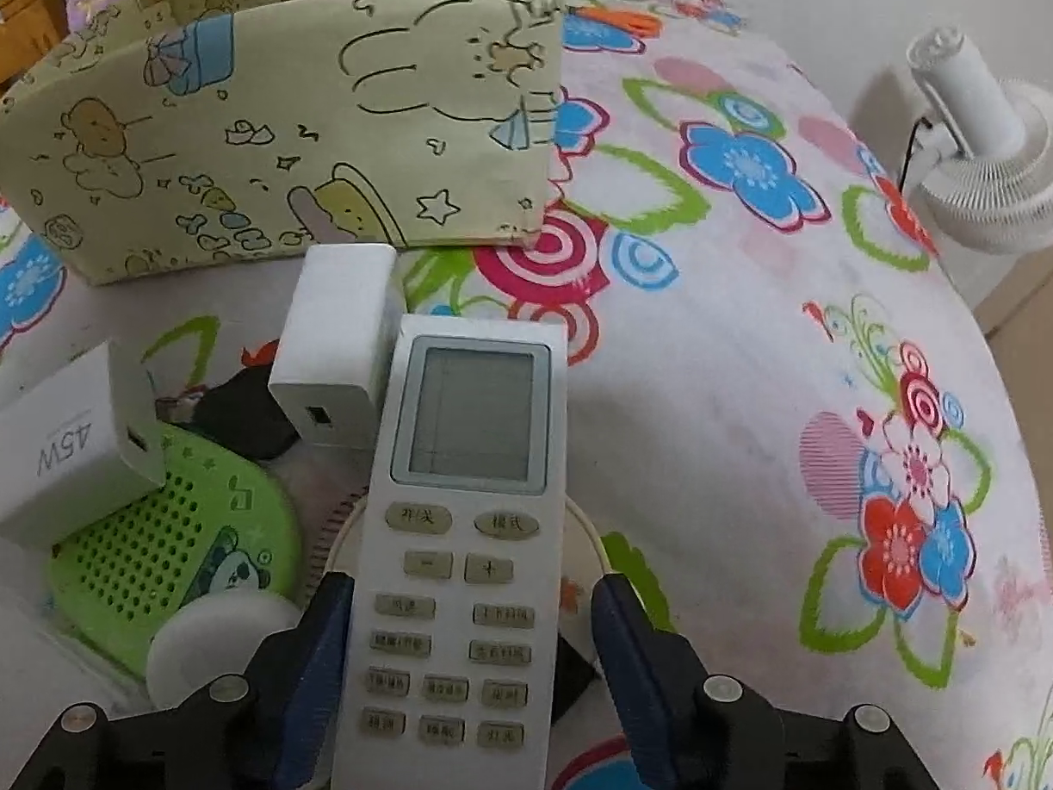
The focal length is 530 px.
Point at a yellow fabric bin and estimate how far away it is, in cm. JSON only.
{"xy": [289, 128], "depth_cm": 12.1}
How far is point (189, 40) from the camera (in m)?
0.09
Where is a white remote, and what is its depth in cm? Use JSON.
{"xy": [462, 550], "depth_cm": 11.1}
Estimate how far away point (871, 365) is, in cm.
16.3
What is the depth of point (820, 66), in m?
0.44
